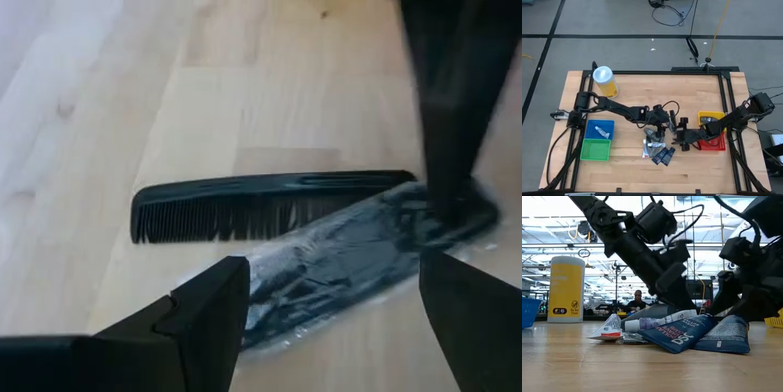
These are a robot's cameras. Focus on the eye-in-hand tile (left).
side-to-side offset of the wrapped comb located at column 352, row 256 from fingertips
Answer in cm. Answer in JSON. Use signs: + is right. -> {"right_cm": 1.0}
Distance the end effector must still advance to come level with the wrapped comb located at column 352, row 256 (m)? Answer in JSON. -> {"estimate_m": 0.028}
